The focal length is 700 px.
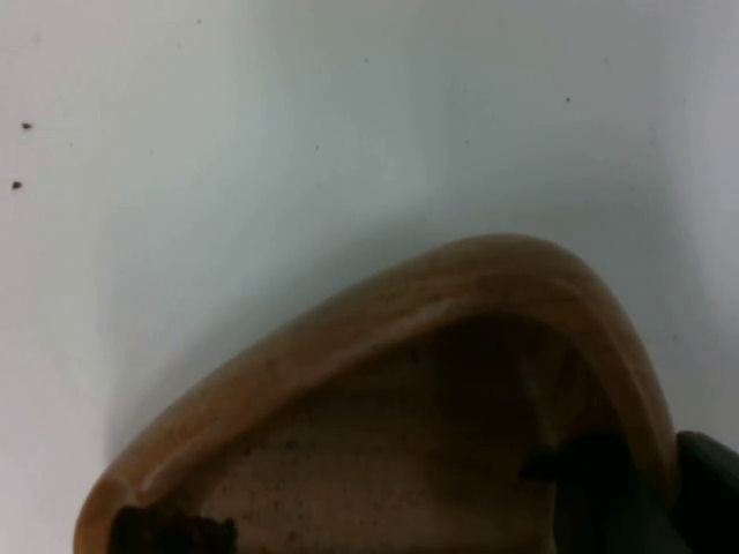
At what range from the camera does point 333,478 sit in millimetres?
128

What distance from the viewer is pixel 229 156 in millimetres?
133

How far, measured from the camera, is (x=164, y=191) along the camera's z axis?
13.4cm

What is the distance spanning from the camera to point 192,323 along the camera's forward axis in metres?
0.134

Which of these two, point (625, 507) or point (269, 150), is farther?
point (269, 150)

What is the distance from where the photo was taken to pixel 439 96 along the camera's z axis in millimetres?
135

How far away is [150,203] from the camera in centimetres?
13.4

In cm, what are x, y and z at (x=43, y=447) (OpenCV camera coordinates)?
(-6.1, 2.8, 13.4)

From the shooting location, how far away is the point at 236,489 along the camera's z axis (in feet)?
0.411

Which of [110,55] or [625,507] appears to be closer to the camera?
[625,507]

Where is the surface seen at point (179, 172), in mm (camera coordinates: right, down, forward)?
(-36, -24, 134)

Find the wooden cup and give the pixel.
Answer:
(462, 382)

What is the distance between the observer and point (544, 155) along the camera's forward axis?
0.135 meters

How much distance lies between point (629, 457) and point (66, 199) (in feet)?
0.359

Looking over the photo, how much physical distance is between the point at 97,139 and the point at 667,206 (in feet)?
0.356

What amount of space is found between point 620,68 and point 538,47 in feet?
0.053

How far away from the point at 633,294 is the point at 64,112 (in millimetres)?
113

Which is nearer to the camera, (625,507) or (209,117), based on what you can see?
(625,507)
